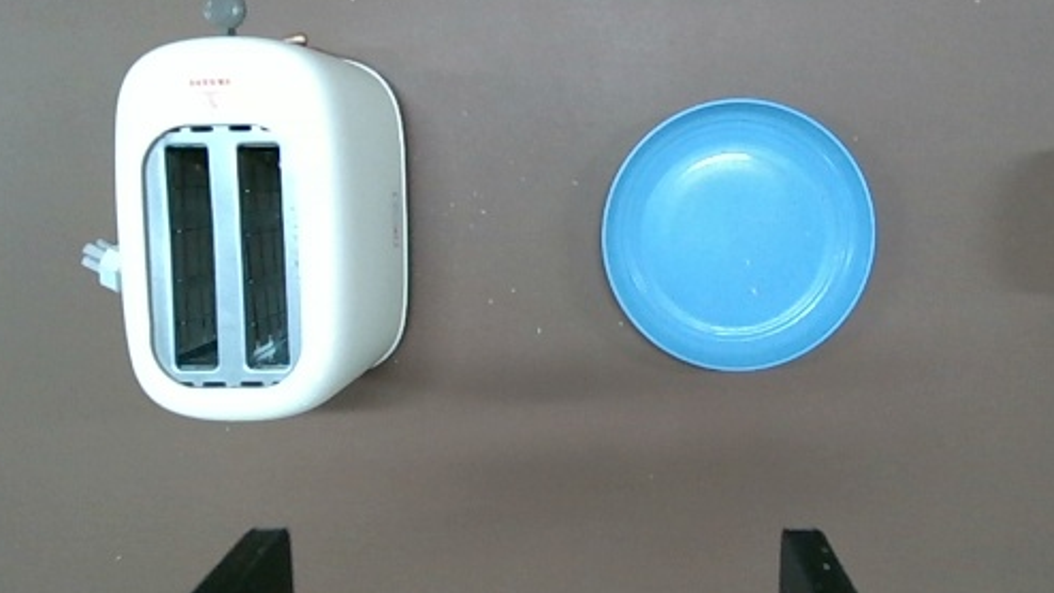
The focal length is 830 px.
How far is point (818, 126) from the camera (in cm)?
59.6
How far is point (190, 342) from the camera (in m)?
0.502
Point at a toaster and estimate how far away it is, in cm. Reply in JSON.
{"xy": [254, 267], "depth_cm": 49.1}
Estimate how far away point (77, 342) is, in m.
0.643
